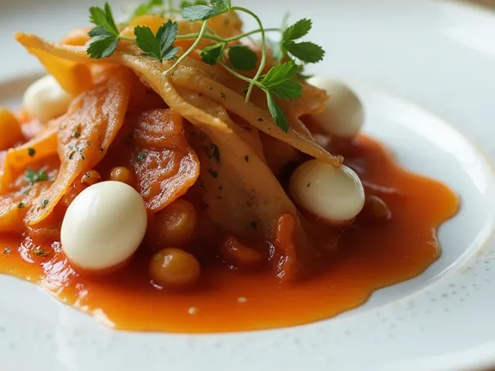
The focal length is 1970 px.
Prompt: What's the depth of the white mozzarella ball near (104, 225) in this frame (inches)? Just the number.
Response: 19.9

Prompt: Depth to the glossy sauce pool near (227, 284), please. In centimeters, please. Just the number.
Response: 51.0

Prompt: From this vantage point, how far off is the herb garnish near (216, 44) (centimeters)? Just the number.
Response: 54.0

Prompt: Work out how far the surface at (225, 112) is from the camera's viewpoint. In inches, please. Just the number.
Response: 20.7

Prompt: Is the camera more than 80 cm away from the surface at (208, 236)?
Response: No

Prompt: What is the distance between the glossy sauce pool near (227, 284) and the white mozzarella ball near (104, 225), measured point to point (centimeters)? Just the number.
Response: 3.6

